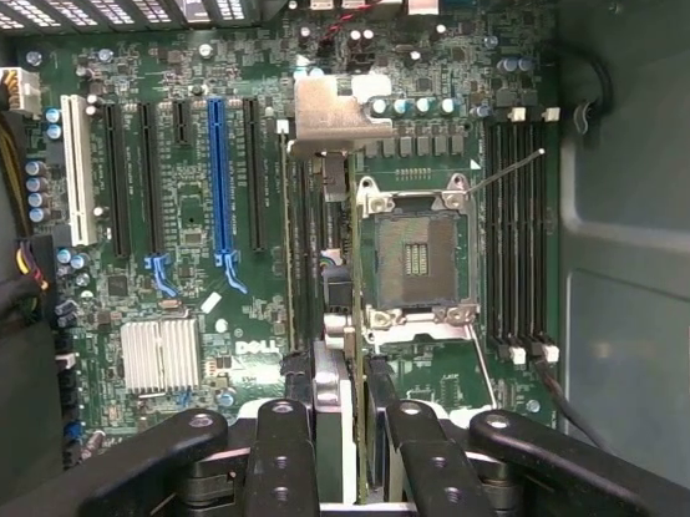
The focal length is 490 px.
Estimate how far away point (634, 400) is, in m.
0.24
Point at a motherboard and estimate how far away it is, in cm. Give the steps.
Location: (223, 243)
Edge pixels: (49, 232), (555, 207)
Span in pixels = sqrt((555 - 49)^2 + (232 - 207)^2) = 507 px
Real span: about 30.8 cm
Depth = focal length * real span / span in pixels = 490 * 30.8 / 507 = 29.8 cm
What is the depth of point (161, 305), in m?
0.30
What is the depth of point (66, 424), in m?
0.29
